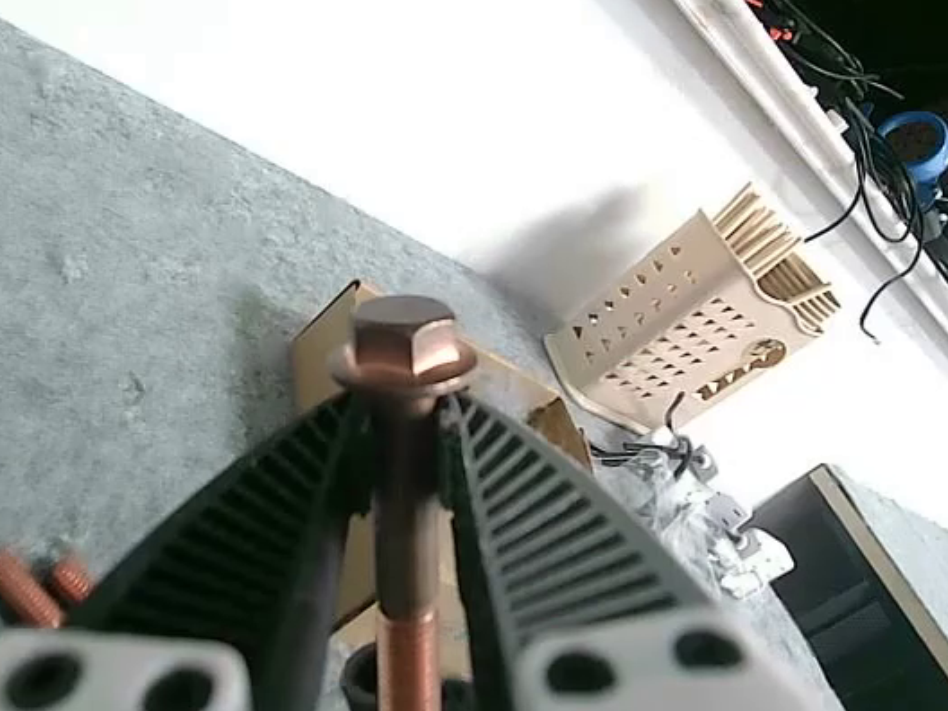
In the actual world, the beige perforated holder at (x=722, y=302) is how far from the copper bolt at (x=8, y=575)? I get 18.7 inches.
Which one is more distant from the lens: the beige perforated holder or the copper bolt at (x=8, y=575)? The beige perforated holder is deeper.
